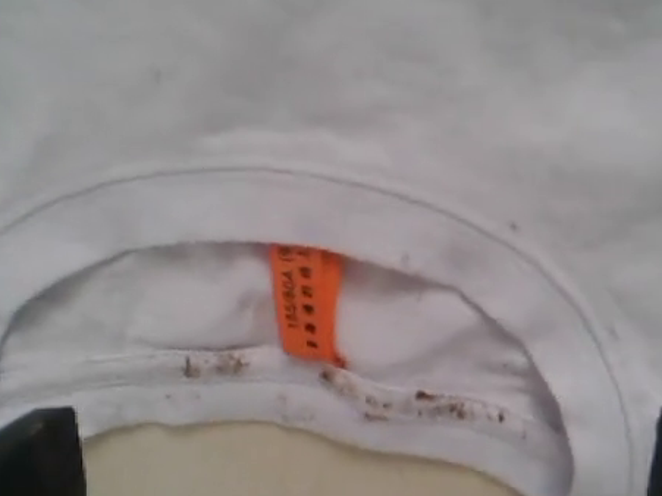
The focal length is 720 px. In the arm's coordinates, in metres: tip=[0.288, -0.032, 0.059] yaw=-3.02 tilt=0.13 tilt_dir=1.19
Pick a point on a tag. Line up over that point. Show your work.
Tag: at (308, 304)
Spot straight below the gripper: (387, 262)
Gap right in the picture ≈ -0.020 m
Gap up in the picture ≈ -0.011 m
Picture right, in the arm's axes = (cos(yaw), sin(yaw)) = (cos(-3.02), sin(-3.02)) = (-0.993, -0.121)
Picture up, in the arm's axes = (-sin(yaw), cos(yaw)) = (0.121, -0.993)
Move = gap right × picture right + gap up × picture up = -0.020 × (-0.993, -0.121) + (-0.011) × (0.121, -0.993) = (0.019, 0.013) m
Target = tip + move = (0.288, -0.032) + (0.019, 0.013) = (0.307, -0.019) m
Length of the move = √(0.019² + 0.013²) = 0.023 m
Already lined up (within 0.02 m)? 0.023 ≥ 0.02, so no
